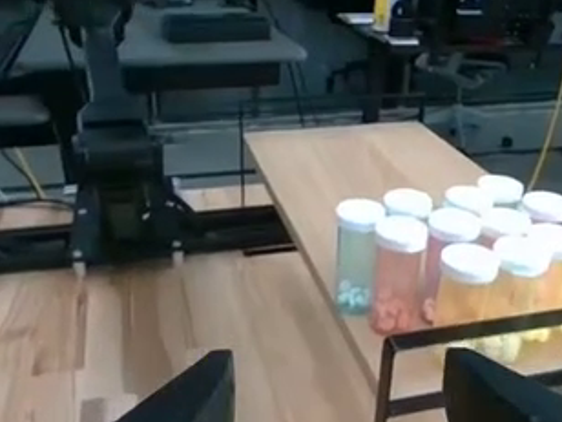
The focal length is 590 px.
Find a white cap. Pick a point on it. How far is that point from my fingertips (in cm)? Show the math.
Where the fingertips would meet: pixel (350, 370), depth ≈ 10.9 cm
White cap: pixel (469, 260), depth ≈ 27.3 cm
Forward = object depth − fingertip depth = 27.3 − 10.9 = 16.4 cm
Right of the fingertips ≈ 7.1 cm
Down from the fingertips ≈ -2.3 cm
Distance = √(forward² + right² + down²) = √(16.4² + 7.1² + (-2.3)²) = 18.0 cm
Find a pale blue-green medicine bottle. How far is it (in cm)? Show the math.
Location: (360, 212)
Opposite edges: (357, 315), (360, 200)
Apparent span = √((360 − 357)² + (315 − 200)²) = 115 px
Real span ≈ 6.5 cm
Depth = focal length × real span ÷ apparent span = 590 × 6.5 ÷ 115 = 33.3 cm
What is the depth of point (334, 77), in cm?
351.6
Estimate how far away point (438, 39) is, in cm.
217.4
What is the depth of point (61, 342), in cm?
54.1
